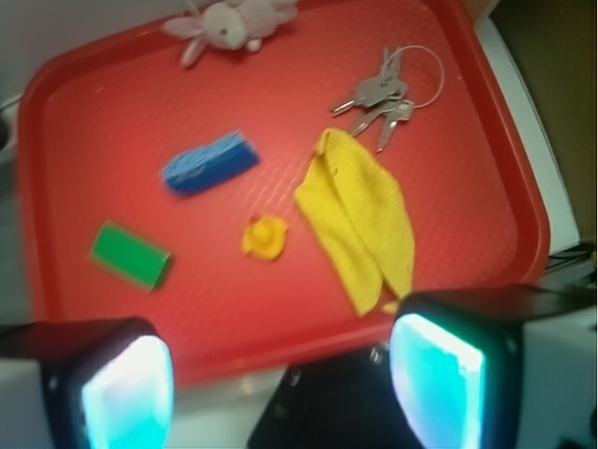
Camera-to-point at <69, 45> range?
10.5 in
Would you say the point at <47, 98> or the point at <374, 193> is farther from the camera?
the point at <47, 98>
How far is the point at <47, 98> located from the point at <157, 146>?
5.2 in
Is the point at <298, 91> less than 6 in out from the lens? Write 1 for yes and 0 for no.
0
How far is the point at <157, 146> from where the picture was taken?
10.3 in
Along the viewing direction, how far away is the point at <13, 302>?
10.2 in
